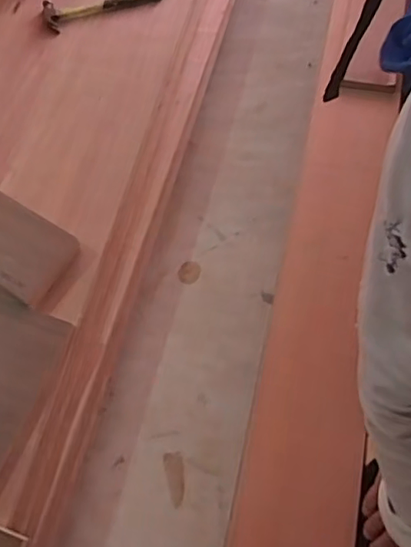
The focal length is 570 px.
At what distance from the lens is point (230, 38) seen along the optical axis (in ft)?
4.659

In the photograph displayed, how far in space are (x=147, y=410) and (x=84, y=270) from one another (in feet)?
0.908

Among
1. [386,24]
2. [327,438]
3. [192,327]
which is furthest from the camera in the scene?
[192,327]

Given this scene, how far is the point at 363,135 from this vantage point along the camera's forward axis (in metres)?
0.991

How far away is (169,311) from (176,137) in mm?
375

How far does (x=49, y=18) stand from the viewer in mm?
1328

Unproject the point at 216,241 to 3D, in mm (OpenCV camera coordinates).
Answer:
(22, -69, 1188)

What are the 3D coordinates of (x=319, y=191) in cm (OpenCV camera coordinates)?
(19.2, -14.0, 95.3)

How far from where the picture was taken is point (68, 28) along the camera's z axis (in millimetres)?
1310

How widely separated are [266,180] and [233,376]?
0.428 metres

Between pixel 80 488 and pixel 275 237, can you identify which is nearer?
pixel 80 488

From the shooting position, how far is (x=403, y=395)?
1.111ft

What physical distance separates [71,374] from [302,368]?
1.265ft

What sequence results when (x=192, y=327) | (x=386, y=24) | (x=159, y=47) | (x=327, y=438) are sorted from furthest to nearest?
1. (x=159, y=47)
2. (x=192, y=327)
3. (x=386, y=24)
4. (x=327, y=438)

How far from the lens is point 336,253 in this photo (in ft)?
2.981

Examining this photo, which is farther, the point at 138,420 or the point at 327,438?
the point at 138,420

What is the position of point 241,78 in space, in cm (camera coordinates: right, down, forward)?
(8.8, -47.9, 136.1)

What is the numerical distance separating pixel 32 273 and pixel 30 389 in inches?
7.88

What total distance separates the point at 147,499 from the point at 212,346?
28.7cm

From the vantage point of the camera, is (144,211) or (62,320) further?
(144,211)

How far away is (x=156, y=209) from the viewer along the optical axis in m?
1.187

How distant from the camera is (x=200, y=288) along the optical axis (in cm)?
115.2

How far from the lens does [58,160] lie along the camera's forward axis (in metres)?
1.134
